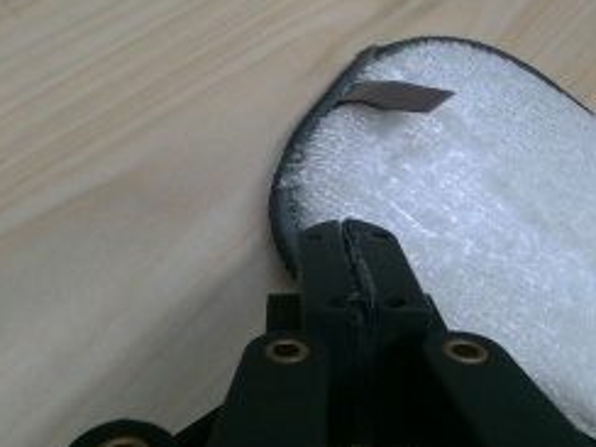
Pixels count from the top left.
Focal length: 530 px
Looking at the spot at (421, 367) and the spot at (184, 179), the one further back is the spot at (184, 179).
Of the spot at (531, 265) and the spot at (392, 52), the camera is closer to the spot at (531, 265).
Of the spot at (35, 240) and the small grey tag seen at (401, 94), the camera is farther from the small grey tag seen at (401, 94).
Between the spot at (533, 79) and the spot at (374, 316), the one lying at greater depth is the spot at (533, 79).
